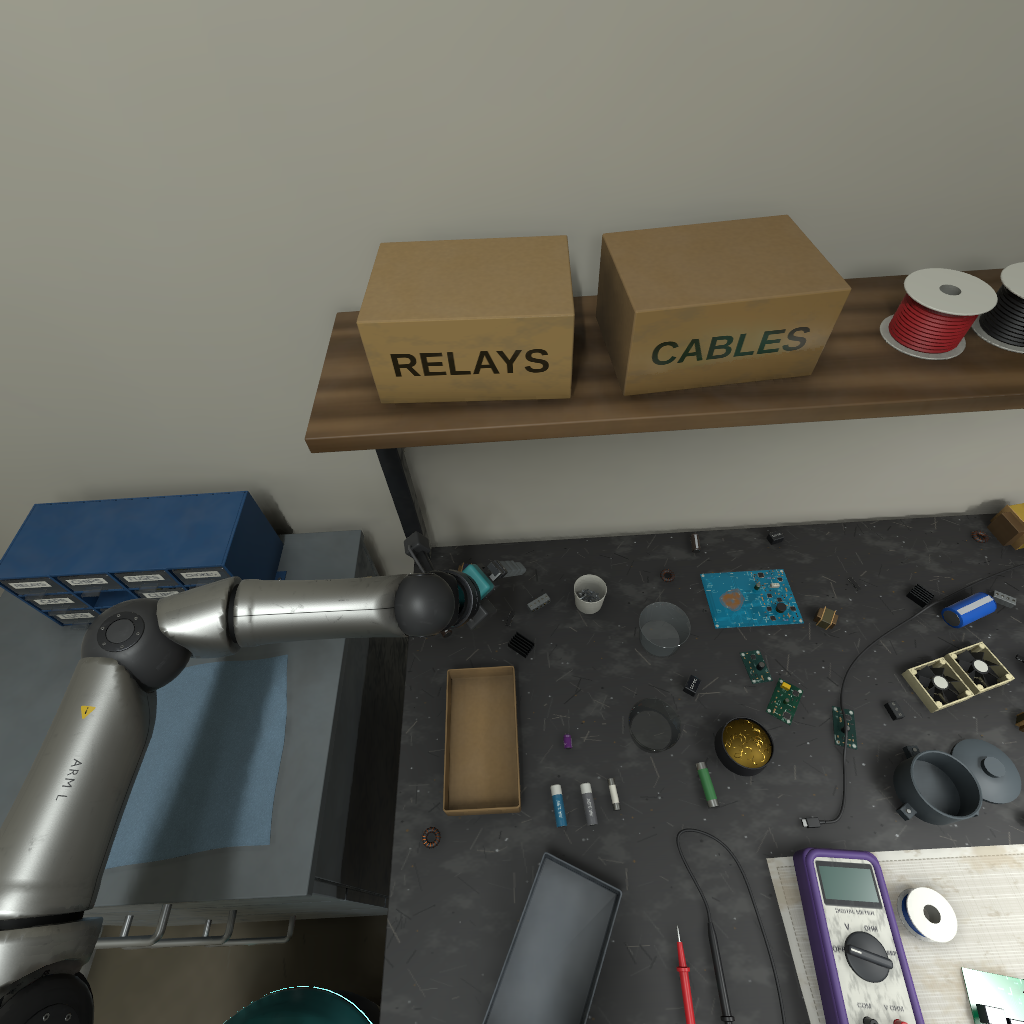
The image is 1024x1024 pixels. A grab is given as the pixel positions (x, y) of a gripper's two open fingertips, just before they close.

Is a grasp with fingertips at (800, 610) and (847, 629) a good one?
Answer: Yes

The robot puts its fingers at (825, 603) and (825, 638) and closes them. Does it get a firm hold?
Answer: Yes

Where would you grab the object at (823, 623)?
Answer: [[806, 614], [840, 625]]

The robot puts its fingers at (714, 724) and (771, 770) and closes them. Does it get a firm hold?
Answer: Yes

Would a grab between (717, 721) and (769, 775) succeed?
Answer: Yes

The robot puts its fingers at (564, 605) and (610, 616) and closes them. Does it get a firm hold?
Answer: Yes

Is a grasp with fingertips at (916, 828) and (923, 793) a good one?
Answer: Yes

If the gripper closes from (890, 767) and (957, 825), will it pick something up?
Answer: No

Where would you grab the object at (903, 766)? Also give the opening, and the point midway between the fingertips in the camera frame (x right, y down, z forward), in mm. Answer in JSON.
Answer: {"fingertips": [[893, 758], [938, 831]], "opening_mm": 88, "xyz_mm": [520, 364, 725]}

